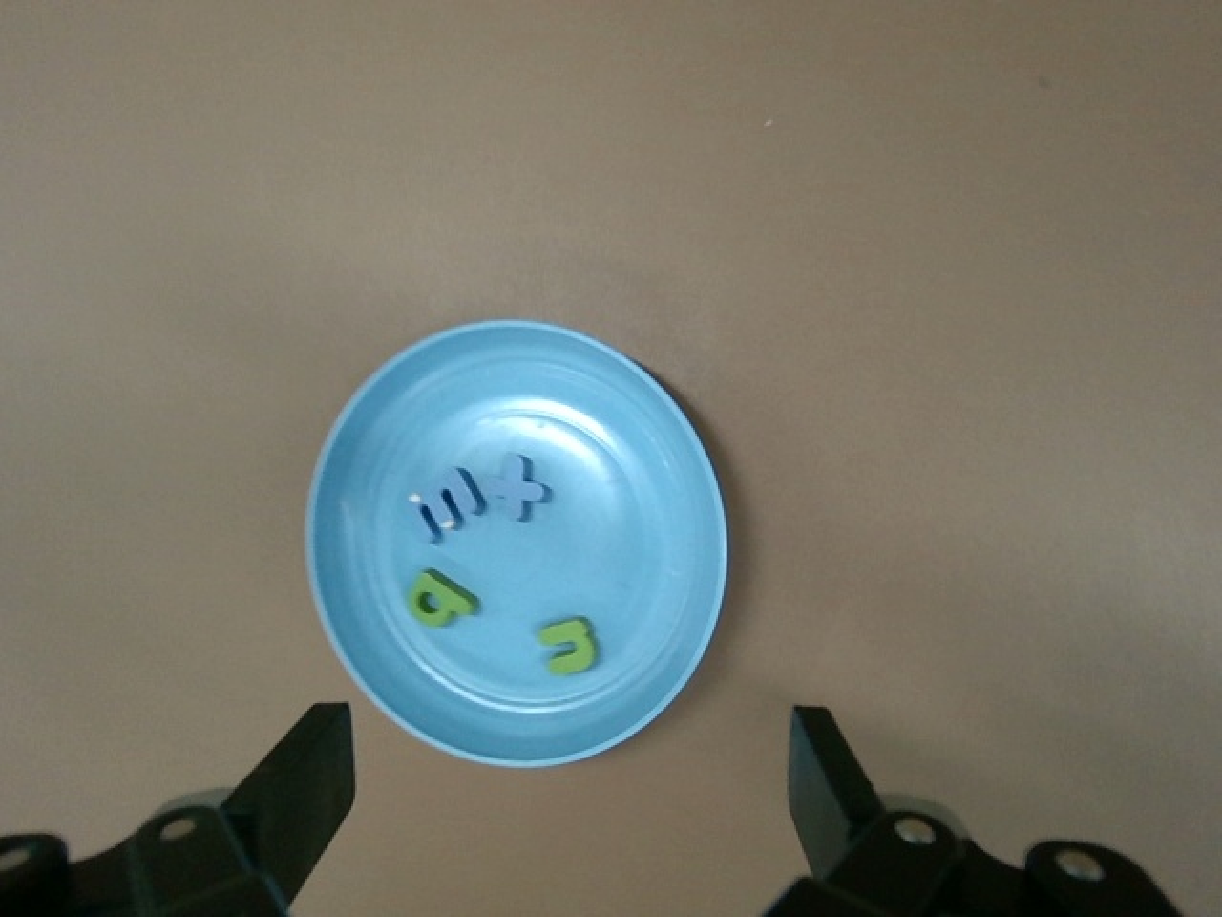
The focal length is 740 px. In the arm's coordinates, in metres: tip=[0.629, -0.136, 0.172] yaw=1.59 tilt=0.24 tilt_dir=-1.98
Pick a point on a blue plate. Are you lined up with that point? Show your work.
Blue plate: pixel (365, 575)
Where the gripper would land: (677, 612)
Error right in the image ≈ -0.153 m
Error up in the image ≈ 0.014 m
Image right, in the arm's axes = (cos(yaw), sin(yaw)) = (cos(1.59), sin(1.59)) = (-0.019, 1.000)
Image up, in the arm's axes = (-sin(yaw), cos(yaw)) = (-1.000, -0.019)
Move = error right × image right + error up × image up = -0.153 × (-0.019, 1.000) + 0.014 × (-1.000, -0.019) = (-0.011, -0.153) m
Goal = tip + move = (0.629, -0.136) + (-0.011, -0.153) = (0.618, -0.289) m
Length of the move = √((-0.011)² + (-0.153)²) = 0.153 m
Lined up (within 0.02 m)? 0.153 ≥ 0.02, so no
